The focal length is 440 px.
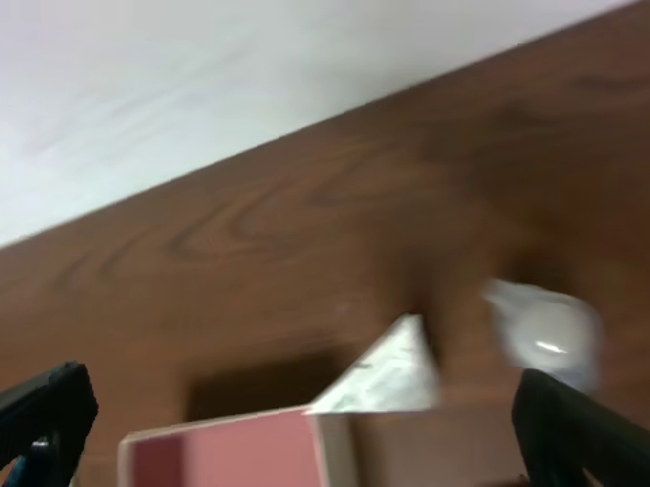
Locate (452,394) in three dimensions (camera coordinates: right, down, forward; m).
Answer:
(0.115, 0.136, 0.404)

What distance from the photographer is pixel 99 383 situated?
1.730ft

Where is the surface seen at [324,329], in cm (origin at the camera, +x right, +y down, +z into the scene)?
(-0.1, 9.0, 46.1)

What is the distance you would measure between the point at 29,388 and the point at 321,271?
0.413 metres

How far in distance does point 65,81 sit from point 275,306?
1.023ft

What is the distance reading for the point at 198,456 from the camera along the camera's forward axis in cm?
45.6

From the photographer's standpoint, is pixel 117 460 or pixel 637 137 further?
pixel 117 460

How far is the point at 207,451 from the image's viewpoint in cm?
45.5

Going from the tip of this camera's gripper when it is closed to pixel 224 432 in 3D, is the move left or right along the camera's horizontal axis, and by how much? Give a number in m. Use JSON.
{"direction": "left", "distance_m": 0.100}

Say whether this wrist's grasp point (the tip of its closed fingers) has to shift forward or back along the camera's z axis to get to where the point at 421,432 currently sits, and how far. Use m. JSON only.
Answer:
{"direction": "forward", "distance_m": 0.306}

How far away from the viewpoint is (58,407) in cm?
8.1

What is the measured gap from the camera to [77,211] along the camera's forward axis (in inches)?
24.48

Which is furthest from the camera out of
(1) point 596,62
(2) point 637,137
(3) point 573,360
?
(1) point 596,62

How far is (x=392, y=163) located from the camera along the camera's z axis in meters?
0.499

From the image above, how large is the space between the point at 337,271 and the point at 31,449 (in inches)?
16.01

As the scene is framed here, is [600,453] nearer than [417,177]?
Yes

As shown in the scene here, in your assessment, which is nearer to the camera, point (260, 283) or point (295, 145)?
point (260, 283)

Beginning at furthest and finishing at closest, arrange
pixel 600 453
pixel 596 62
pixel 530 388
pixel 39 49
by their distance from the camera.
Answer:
1. pixel 596 62
2. pixel 39 49
3. pixel 530 388
4. pixel 600 453

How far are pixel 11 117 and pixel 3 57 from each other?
8.1 centimetres

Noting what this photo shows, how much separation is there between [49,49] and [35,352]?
0.412m

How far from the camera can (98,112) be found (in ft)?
1.495

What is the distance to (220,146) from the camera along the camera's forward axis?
55.2cm

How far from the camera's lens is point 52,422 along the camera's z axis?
0.261 feet

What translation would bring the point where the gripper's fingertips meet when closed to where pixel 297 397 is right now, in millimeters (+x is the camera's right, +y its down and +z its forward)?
(-22, 122, 351)

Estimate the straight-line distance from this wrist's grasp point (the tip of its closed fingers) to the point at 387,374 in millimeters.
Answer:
172

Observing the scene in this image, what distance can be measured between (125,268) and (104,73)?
26.3cm

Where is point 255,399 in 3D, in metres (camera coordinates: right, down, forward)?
(-0.074, 0.165, 0.459)
